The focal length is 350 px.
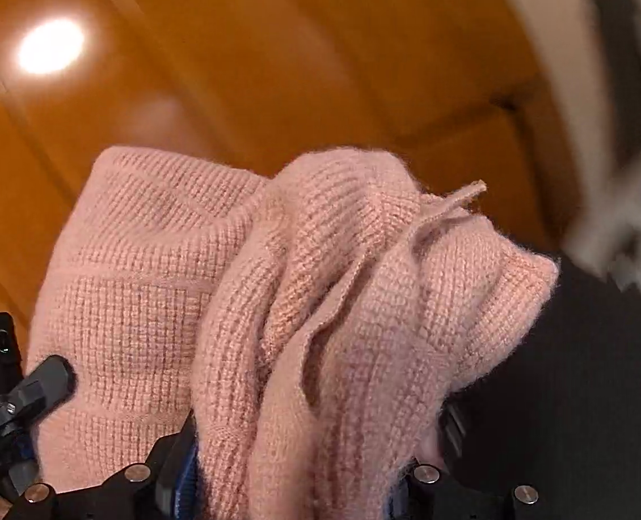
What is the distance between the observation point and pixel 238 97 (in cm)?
78.6

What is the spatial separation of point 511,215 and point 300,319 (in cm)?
109.6

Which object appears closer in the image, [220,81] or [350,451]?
[350,451]

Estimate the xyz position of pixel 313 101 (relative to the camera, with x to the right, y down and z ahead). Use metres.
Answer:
(-0.008, -0.402, 0.822)

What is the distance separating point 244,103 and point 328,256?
813 millimetres

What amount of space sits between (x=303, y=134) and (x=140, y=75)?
45.0 cm

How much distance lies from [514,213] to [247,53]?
89.4 centimetres

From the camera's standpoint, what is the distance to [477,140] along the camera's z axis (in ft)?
3.01

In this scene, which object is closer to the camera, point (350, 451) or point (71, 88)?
point (350, 451)

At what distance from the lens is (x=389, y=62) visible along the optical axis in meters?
0.82

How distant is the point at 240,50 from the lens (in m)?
0.75

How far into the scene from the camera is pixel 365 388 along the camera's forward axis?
0.286 ft

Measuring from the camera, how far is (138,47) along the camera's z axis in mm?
693

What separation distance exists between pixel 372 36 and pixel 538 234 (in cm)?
80.9

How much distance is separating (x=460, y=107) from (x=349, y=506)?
1042 mm

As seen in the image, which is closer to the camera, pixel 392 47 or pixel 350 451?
pixel 350 451

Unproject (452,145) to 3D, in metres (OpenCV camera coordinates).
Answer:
(0.378, -0.332, 0.911)

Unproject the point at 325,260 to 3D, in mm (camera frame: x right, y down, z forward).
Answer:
(1, 0, 104)

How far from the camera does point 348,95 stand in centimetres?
83.3

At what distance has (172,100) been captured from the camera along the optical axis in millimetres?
753

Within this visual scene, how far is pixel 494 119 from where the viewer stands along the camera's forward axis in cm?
91.5
